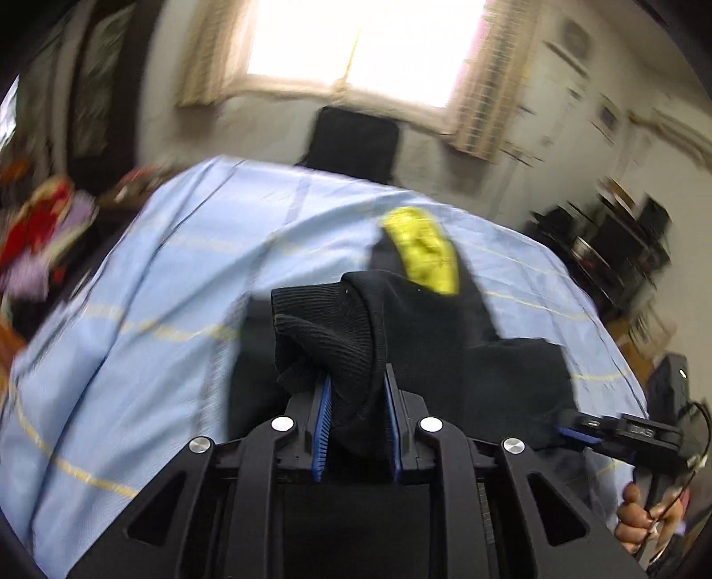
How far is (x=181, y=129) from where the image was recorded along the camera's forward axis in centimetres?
103.0

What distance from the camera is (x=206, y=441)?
0.063m

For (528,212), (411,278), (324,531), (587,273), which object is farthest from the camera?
(528,212)

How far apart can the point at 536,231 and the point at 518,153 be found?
1.527 ft

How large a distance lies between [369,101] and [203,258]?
1190 millimetres

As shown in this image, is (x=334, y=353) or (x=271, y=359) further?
(x=271, y=359)

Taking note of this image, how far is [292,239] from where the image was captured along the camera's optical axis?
1.162 feet

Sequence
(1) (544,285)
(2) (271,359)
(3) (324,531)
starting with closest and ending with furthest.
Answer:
(3) (324,531) < (2) (271,359) < (1) (544,285)

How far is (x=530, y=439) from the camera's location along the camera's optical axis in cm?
19.4

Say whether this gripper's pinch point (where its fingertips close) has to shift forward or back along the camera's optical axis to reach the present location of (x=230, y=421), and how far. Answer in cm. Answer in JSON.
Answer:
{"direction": "forward", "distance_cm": 3.3}

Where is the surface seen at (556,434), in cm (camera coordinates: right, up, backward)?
(19.7, -13.1, -19.4)

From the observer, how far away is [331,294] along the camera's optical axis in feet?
0.427

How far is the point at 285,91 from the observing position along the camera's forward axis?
3.266ft

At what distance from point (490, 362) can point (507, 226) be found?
1.510 m

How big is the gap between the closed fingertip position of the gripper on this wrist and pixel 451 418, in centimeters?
10.3

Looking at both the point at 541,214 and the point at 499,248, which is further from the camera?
the point at 541,214

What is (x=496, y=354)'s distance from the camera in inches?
10.42

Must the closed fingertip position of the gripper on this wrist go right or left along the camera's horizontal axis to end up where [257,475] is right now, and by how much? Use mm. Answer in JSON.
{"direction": "left", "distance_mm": 24}

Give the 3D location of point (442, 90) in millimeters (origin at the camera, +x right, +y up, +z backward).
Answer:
(415, 1040, -1002)

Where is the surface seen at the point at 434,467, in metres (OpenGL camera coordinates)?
(0.020, -0.044, -0.061)

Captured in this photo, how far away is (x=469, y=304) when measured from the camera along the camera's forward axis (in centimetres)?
32.6

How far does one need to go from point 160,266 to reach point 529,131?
1.703 metres

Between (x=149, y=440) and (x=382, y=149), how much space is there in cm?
135.1

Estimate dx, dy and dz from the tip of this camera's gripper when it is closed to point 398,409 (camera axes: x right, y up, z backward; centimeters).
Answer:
(1.3, -0.1, 4.6)

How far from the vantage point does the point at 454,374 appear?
0.190m

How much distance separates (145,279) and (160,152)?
1.479 meters

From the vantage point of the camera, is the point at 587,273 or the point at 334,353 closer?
the point at 334,353
